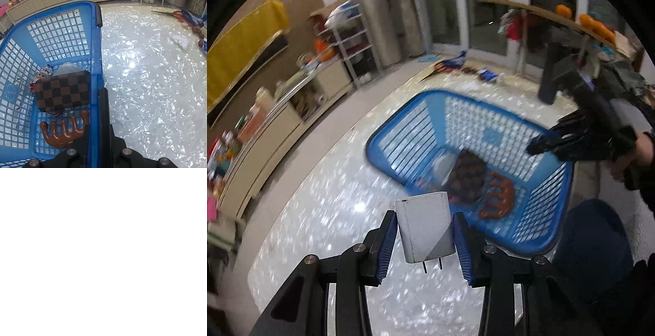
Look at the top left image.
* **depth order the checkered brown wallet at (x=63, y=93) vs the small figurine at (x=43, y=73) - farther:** small figurine
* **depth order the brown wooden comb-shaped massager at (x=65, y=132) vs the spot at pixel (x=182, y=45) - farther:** spot at pixel (x=182, y=45)
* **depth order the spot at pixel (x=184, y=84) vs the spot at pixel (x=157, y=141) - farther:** spot at pixel (x=184, y=84)
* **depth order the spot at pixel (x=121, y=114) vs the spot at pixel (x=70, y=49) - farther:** spot at pixel (x=70, y=49)
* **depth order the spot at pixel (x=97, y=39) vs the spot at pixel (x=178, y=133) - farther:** spot at pixel (x=178, y=133)
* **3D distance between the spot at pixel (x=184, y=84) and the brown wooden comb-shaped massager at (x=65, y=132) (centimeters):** 26.7
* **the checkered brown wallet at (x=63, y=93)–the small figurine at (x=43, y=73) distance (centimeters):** 8.2
